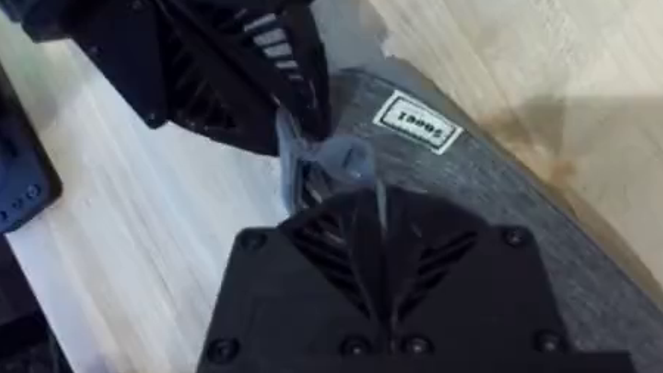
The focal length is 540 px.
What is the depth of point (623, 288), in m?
0.223
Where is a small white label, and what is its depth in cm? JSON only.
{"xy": [405, 115], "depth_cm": 24.2}
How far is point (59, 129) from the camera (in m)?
0.369
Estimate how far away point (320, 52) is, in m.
0.226
